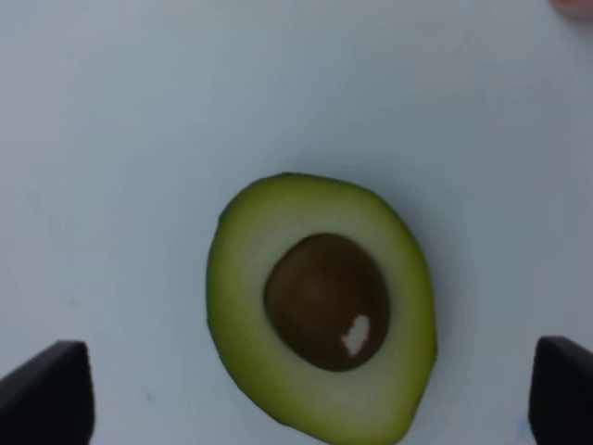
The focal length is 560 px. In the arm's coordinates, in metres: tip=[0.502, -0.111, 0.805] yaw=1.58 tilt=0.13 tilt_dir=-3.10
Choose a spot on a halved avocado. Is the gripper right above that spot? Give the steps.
Halved avocado: pixel (320, 306)
Where the gripper would land: (313, 304)
Gap right in the picture ≈ 0.002 m
Gap up in the picture ≈ -0.001 m
Picture right, in the arm's axes = (cos(yaw), sin(yaw)) = (cos(1.58), sin(1.58)) = (-0.009, 1.000)
Picture up, in the arm's axes = (-sin(yaw), cos(yaw)) = (-1.000, -0.009)
Move = gap right * picture right + gap up * picture up = 0.002 * (-0.009, 1.000) + (-0.001) * (-1.000, -0.009) = (0.001, 0.002) m
New position = tip + move = (0.502, -0.111) + (0.001, 0.002) = (0.503, -0.109) m
Length of the move = sqrt(0.001^2 + 0.002^2) = 0.002 m
Lined up (within 0.02 m)? 0.002 < 0.02, so yes
